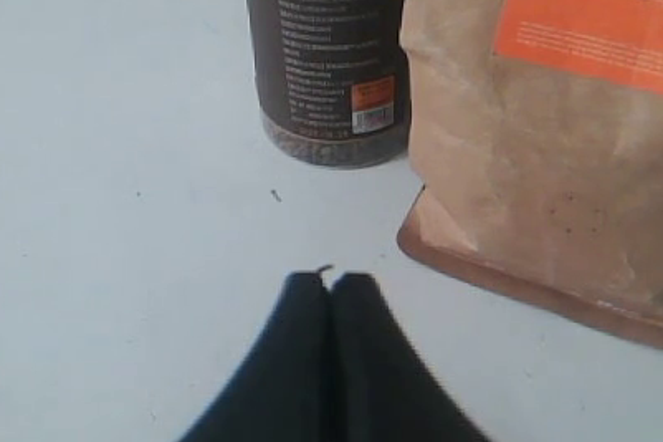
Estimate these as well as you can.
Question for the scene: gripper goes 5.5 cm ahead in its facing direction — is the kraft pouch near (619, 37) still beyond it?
yes
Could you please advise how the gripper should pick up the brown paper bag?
Grip it gently but securely and keep it upright, so the paper doesn't tear or spill anything.
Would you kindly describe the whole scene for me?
A dark cylindrical container with printed text and a brown paper bag with an orange label stand next to each other on a pale surface. A few small dark specks are scattered on the surface. The dark tips of a gripper reach in from the bottom of the view.
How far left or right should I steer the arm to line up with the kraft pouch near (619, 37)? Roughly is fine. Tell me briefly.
Roughly 8 cm to the right.
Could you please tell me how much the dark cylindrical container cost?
Sorry, I can't tell its price from the photo.
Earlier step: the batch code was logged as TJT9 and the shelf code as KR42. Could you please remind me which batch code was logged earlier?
The batch code logged earlier was TJT9.
